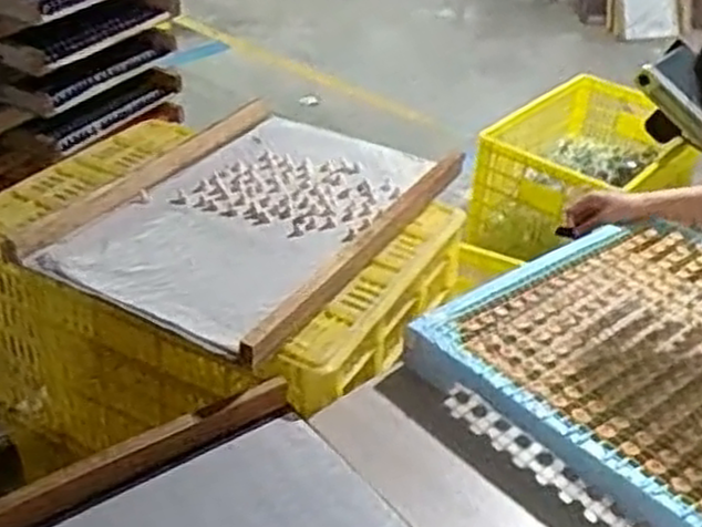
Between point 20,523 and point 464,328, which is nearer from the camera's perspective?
point 20,523

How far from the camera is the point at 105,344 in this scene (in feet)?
3.813

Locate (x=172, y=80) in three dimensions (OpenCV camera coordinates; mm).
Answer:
(-366, -375, 1730)

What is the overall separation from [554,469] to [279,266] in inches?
16.60

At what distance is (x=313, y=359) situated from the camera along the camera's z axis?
1002 millimetres

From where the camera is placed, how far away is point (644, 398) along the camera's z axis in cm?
100.3

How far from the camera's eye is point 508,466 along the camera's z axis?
964 millimetres

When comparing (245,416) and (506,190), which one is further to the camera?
(506,190)

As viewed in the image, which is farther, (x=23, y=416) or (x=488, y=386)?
(x=23, y=416)

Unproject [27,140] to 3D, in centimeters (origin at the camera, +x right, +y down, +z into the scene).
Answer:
(-58.2, -22.2, 151.4)

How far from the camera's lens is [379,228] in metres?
1.151

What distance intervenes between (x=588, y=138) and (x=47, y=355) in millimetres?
1780

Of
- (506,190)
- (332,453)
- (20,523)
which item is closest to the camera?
(20,523)

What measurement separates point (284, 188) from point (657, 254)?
571 mm

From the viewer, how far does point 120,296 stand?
3.381 feet

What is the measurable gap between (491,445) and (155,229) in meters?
0.532

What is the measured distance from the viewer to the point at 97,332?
1.153 meters

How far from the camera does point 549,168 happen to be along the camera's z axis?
2171 millimetres

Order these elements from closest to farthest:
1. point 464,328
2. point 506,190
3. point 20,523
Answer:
point 20,523, point 464,328, point 506,190

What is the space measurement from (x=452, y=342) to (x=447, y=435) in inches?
4.37

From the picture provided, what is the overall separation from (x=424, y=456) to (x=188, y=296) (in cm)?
34.6

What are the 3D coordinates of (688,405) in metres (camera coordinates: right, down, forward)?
(0.399, 0.168, 1.001)

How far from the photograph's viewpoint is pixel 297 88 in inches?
114.87
